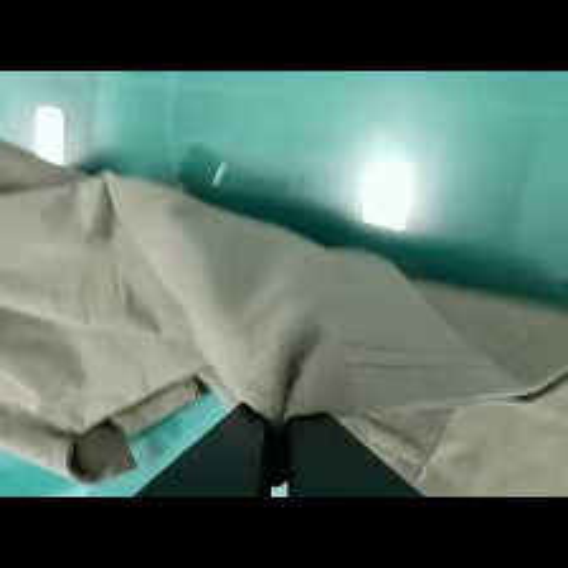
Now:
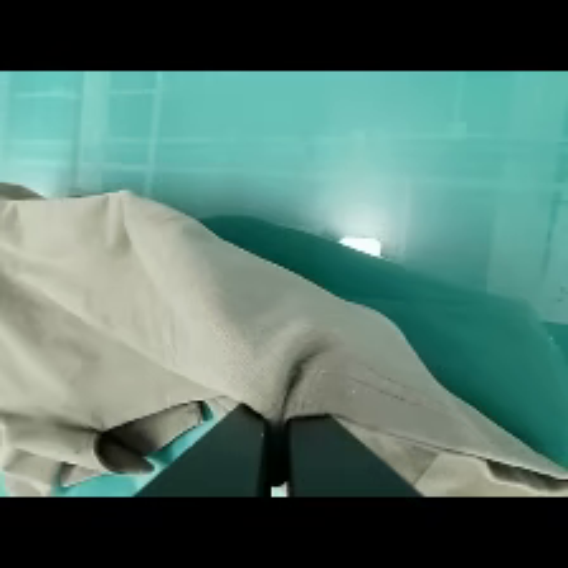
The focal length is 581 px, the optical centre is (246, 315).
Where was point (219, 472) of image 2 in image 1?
on the gripper
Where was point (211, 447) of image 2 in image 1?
on the gripper
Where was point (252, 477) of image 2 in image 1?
on the gripper
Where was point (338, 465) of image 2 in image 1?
on the gripper
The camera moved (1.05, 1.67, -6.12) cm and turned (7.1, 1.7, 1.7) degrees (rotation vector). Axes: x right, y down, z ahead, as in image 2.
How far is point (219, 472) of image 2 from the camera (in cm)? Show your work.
Match in image 1: it moves with the camera, so can't triangulate
Depth by eye ≈ 11.1 cm
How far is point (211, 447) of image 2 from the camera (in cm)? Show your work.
Match in image 1: it moves with the camera, so can't triangulate
Depth by eye ≈ 12.3 cm
